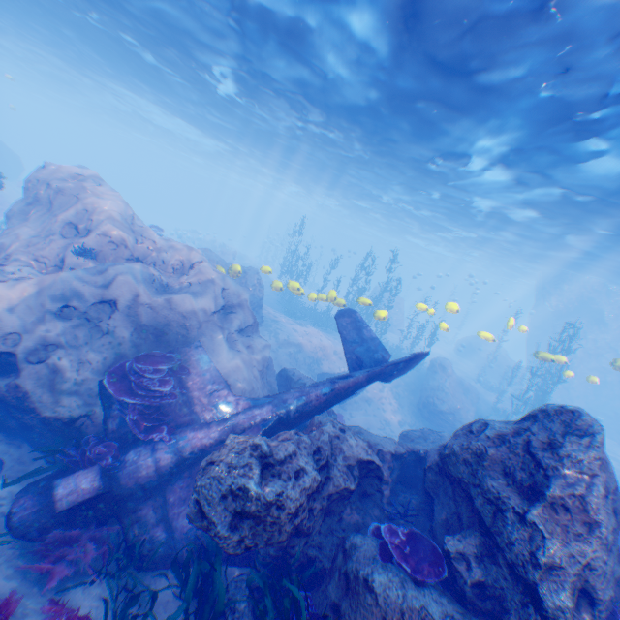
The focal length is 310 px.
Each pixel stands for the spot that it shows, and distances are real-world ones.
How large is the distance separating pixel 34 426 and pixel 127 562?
14.3 feet

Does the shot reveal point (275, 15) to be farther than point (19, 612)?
Yes

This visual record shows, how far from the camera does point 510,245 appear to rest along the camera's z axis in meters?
29.1

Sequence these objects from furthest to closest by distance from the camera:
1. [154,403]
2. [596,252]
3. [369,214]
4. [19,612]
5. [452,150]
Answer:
[369,214] > [596,252] > [452,150] > [154,403] > [19,612]

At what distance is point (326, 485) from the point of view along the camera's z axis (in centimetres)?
589

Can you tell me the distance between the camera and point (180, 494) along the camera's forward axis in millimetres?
6562

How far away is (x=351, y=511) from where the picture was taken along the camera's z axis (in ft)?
20.9

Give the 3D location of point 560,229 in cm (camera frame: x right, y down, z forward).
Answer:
(1602, -517, 1983)

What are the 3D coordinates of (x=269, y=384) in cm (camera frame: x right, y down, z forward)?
(-148, 273, 1143)

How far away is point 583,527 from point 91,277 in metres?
11.5

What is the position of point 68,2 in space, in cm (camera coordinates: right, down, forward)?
(-1177, -1498, 1510)

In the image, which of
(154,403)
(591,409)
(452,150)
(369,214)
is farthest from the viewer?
(369,214)

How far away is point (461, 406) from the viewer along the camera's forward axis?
1945 cm

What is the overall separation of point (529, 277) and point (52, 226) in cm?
5035

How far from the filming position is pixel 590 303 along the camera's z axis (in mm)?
29891

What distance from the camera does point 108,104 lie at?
3594cm

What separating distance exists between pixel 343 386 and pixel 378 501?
2.82 m

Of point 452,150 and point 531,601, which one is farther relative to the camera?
point 452,150

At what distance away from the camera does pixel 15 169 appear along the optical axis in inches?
1347

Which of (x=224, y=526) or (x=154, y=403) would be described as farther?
(x=154, y=403)

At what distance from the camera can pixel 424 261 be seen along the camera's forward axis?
3088 inches

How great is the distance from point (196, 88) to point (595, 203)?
23.5 m

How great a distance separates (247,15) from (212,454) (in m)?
14.1
